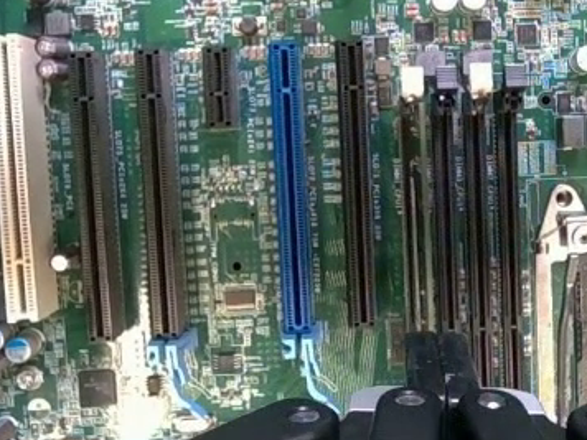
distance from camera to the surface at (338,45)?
19.7 centimetres
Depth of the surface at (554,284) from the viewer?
20.7 centimetres
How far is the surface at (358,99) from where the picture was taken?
19.9 centimetres
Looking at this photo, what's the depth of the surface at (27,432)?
23.0 centimetres
